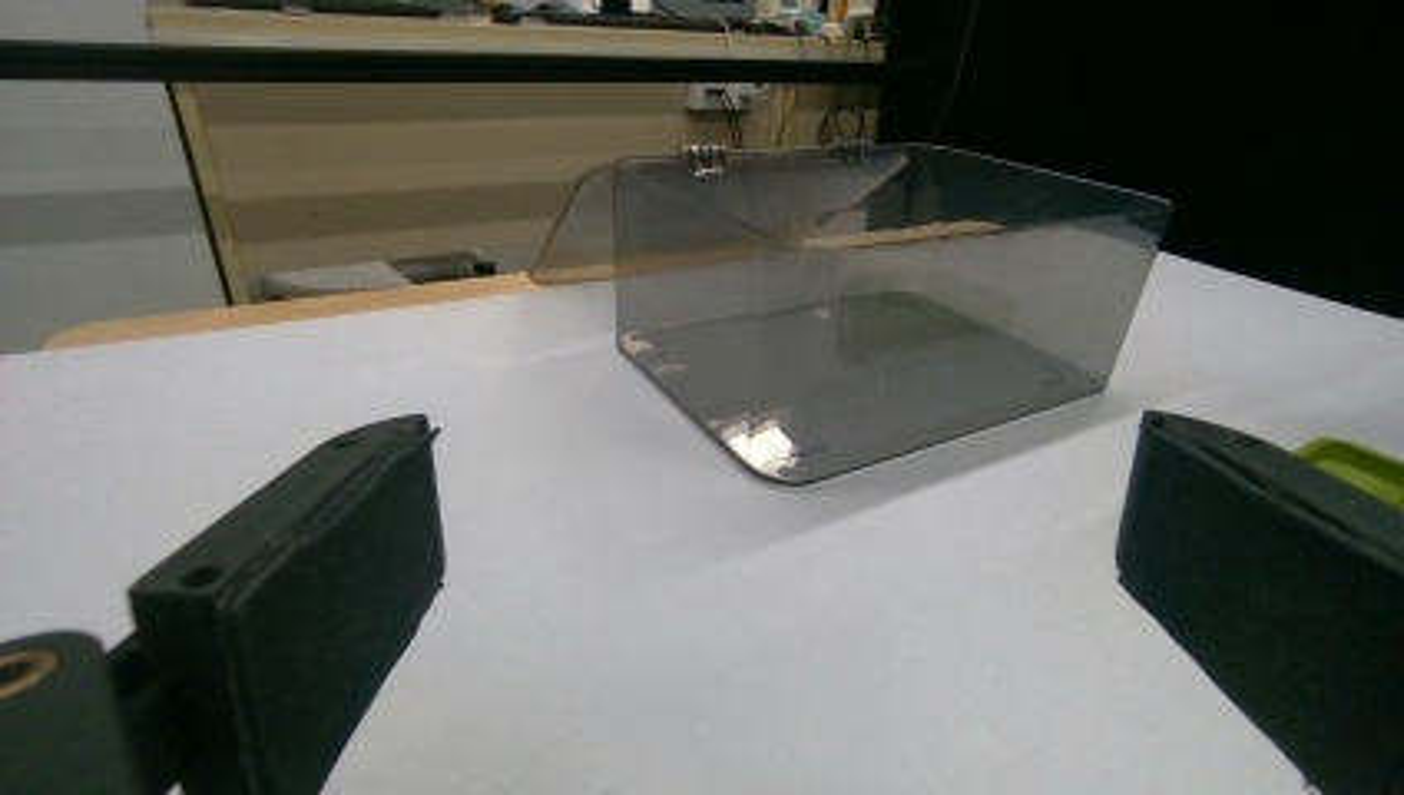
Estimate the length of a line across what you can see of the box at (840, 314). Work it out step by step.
True size ≈ 25.4 cm
Endpoints: (617, 314), (1130, 314)
Size in pixels = 1130 − 617 = 513 px
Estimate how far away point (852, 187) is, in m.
0.45
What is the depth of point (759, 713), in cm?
19.4
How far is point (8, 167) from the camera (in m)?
1.04
